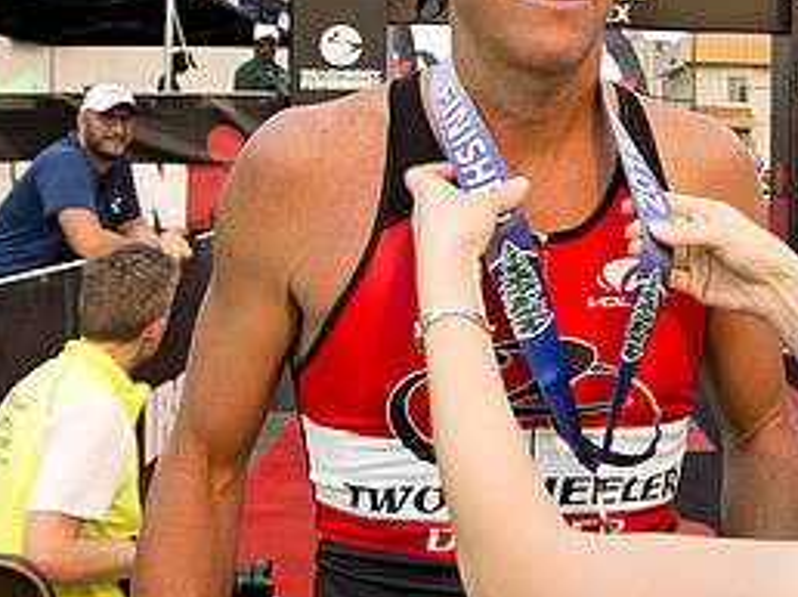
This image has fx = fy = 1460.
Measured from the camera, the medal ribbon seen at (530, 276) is one hundred twenty-four centimetres away.
